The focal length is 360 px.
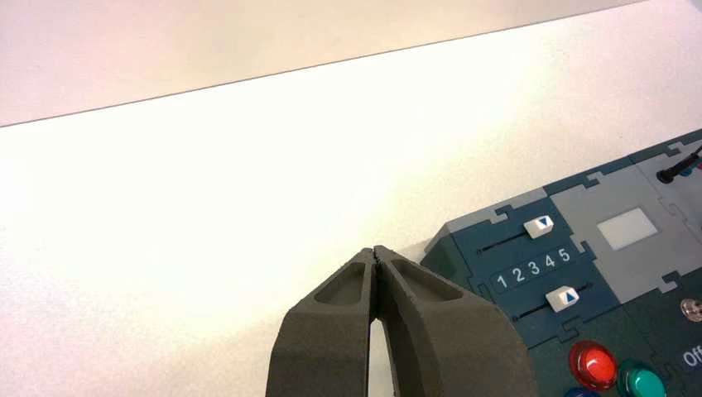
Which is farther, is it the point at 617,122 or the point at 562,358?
the point at 617,122

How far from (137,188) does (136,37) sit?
0.168 meters

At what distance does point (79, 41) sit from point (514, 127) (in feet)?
1.666

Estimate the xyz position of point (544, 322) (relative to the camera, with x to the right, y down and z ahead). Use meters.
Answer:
(0.143, 0.092, 0.263)

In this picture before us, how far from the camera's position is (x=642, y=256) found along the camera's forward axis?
289mm

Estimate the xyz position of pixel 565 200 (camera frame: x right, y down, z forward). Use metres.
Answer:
(0.186, 0.001, 0.307)

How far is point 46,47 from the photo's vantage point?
0.378m

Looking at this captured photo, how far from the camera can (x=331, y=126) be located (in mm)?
434

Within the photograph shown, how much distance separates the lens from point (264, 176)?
401mm

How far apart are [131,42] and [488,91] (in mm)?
433

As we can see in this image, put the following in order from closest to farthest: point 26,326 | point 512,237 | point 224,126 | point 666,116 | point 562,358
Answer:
1. point 562,358
2. point 512,237
3. point 26,326
4. point 224,126
5. point 666,116

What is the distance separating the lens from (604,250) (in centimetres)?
29.0

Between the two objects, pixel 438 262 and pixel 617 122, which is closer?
pixel 438 262

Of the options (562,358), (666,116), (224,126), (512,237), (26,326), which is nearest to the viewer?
(562,358)

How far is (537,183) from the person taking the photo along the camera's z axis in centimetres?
41.3

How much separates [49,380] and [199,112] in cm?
30.2

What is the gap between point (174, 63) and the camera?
0.419 meters

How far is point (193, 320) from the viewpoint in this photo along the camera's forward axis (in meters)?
0.334

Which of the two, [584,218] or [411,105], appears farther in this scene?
[411,105]

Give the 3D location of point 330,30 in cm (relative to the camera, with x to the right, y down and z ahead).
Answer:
(-2.4, -21.4, 45.0)

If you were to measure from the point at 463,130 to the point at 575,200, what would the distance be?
0.168 m

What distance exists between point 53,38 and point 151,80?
0.096 meters

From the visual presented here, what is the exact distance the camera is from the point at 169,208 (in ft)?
1.246
